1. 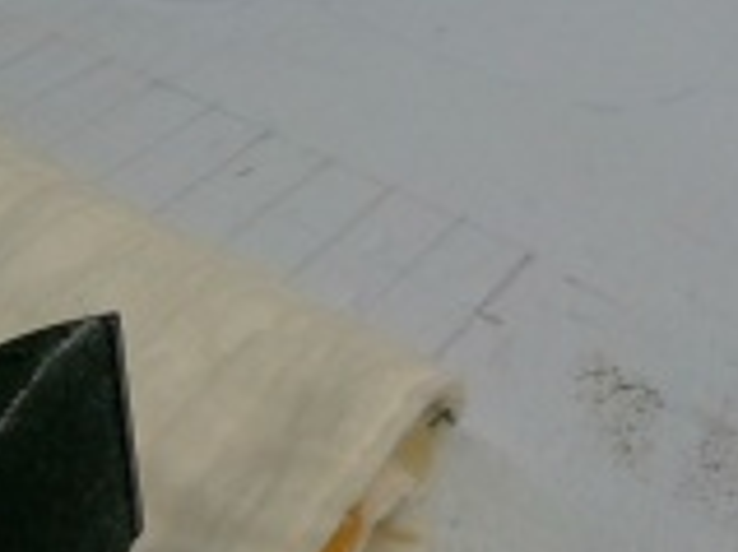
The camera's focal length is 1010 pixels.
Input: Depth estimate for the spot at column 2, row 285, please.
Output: 7.0 inches
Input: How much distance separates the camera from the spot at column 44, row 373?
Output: 3.4 inches
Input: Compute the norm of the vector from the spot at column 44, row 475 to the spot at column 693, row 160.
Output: 8.3 inches
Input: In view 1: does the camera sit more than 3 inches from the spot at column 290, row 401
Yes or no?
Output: yes
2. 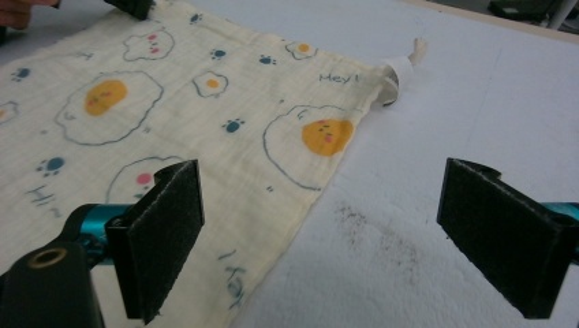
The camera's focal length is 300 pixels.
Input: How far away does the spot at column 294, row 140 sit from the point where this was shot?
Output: 7.8 inches
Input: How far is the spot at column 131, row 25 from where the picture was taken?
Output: 12.1 inches
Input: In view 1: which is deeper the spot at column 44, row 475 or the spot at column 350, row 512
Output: the spot at column 350, row 512
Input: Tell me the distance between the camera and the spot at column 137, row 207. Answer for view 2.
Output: 2.8 inches
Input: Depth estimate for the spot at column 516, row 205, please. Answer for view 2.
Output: 2.7 inches
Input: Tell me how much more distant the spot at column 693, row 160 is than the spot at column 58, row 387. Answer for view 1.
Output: 6.7 inches
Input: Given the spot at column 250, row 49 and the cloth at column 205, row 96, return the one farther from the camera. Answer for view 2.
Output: the spot at column 250, row 49
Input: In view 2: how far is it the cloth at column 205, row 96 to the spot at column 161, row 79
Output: 1.8 inches
